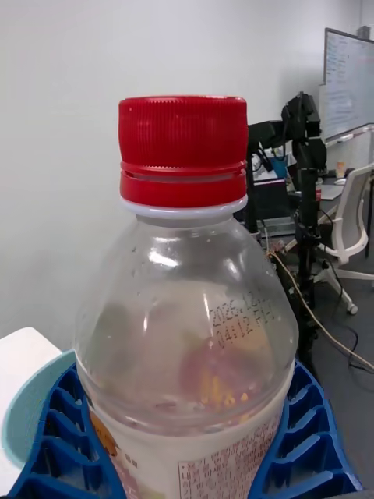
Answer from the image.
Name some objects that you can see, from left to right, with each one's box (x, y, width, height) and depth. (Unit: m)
- light teal bowl: [1, 350, 75, 118]; 0.317 m
- white office chair: [314, 163, 60, 152]; 1.990 m
- whiteboard: [323, 28, 51, 112]; 2.948 m

